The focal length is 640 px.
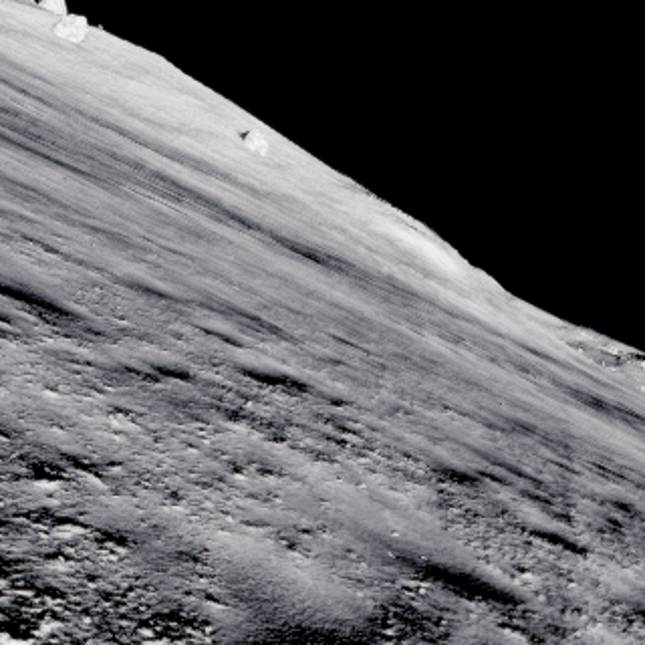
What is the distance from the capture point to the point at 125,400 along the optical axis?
4265 mm

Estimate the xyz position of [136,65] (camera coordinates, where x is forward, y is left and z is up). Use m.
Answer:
(84.99, 22.70, 30.17)

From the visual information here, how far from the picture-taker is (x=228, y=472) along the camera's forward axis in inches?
154

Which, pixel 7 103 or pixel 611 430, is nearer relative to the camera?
pixel 611 430

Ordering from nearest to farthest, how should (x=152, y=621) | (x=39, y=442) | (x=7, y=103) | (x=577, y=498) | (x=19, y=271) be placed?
(x=152, y=621)
(x=39, y=442)
(x=19, y=271)
(x=577, y=498)
(x=7, y=103)

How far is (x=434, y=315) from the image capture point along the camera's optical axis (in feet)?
105

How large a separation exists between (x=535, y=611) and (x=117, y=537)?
2862mm

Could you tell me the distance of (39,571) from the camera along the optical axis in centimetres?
229

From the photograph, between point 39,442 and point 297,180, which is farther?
point 297,180

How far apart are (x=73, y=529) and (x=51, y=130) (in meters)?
25.4

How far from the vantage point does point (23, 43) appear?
70.5 m

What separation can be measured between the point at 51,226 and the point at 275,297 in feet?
14.7

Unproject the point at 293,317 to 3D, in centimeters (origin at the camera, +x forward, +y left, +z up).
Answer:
(1092, 48, 0)

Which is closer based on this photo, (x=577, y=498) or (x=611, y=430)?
(x=577, y=498)

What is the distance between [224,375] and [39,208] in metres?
5.04

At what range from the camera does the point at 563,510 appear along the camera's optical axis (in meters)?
7.07

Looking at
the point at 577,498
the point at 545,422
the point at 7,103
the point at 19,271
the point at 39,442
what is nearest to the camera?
the point at 39,442

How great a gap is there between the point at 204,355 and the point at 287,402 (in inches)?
36.3

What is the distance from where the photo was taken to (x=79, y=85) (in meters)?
66.6

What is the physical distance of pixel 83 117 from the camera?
4284cm

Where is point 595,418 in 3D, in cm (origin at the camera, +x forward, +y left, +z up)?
(2083, -888, -324)

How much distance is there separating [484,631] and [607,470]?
9.14m

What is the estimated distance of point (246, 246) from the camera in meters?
18.8
